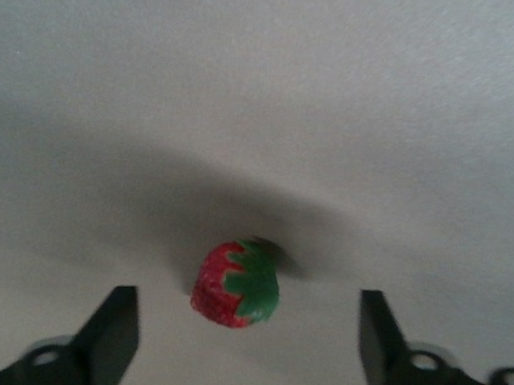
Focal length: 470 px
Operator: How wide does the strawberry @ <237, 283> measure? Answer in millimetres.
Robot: around 30 millimetres
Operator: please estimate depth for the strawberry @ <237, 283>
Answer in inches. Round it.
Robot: around 6 inches
